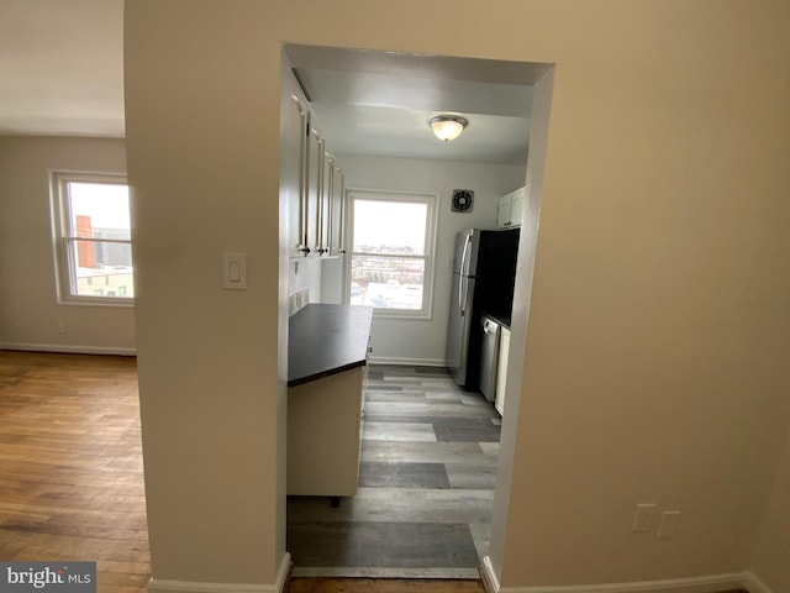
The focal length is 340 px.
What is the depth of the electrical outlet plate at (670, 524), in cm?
141.2
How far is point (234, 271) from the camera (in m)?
1.157
